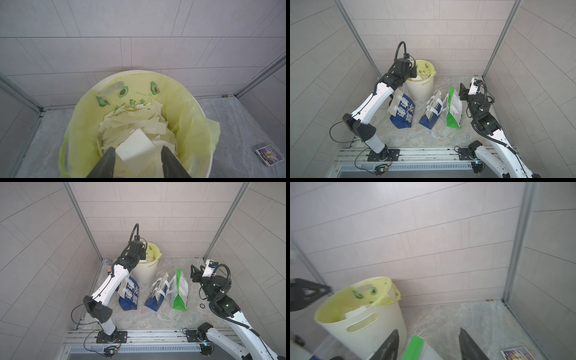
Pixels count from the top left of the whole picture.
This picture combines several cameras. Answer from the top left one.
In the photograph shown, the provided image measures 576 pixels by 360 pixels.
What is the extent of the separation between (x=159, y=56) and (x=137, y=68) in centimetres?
9.7

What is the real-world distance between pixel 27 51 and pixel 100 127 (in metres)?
0.351

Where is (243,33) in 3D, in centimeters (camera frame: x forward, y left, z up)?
(34.8, -36.6, 19.6)

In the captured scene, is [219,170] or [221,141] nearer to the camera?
[219,170]

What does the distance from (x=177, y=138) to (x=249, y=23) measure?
1.376ft

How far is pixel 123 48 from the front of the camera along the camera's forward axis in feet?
1.157

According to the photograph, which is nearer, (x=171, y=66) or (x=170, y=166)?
(x=170, y=166)

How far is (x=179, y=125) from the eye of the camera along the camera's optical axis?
0.865ft

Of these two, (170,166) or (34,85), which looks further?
(34,85)

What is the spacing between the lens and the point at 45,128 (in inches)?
17.81

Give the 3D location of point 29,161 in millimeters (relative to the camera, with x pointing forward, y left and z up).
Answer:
(383, 423, -246)

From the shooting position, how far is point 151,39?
0.338 meters

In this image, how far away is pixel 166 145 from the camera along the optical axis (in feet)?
0.785

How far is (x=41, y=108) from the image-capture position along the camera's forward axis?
0.517m

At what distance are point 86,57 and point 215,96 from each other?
725mm

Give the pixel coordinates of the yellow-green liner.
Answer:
(185, 107)

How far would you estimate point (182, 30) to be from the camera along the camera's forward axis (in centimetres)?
32.3

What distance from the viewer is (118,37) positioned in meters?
0.326
